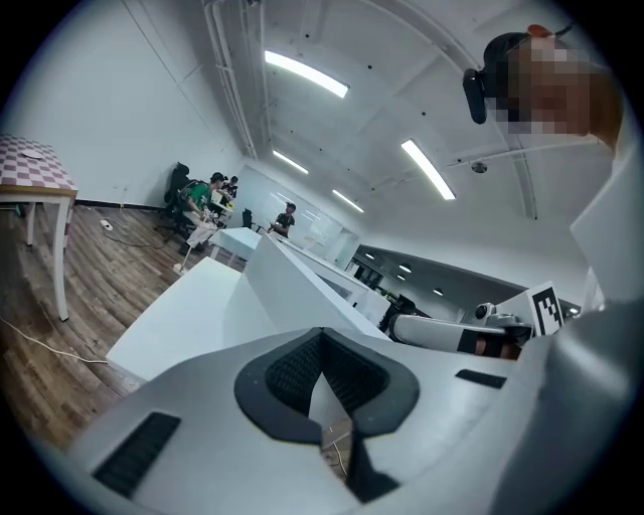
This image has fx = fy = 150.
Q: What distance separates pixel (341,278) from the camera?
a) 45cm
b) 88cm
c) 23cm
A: a) 45cm
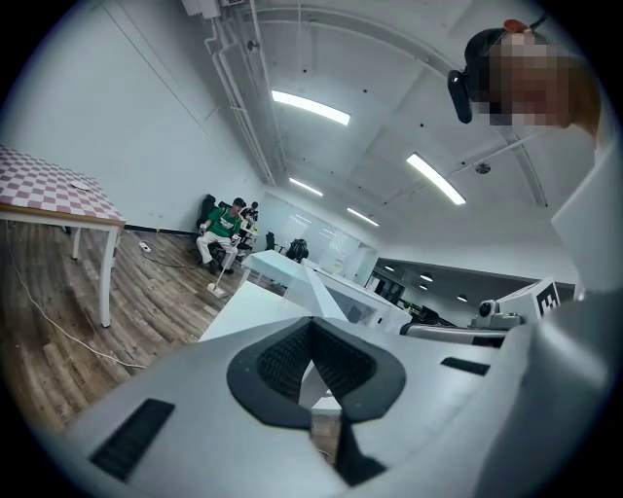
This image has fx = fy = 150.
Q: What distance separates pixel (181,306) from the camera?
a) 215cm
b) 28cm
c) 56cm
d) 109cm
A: d) 109cm
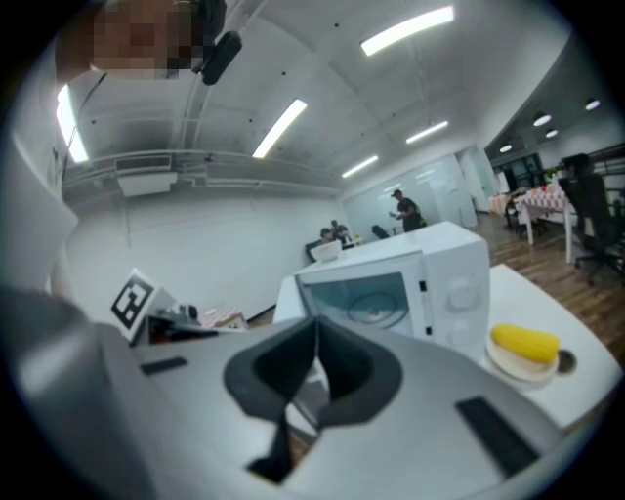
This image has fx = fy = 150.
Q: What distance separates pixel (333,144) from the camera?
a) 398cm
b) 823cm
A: a) 398cm
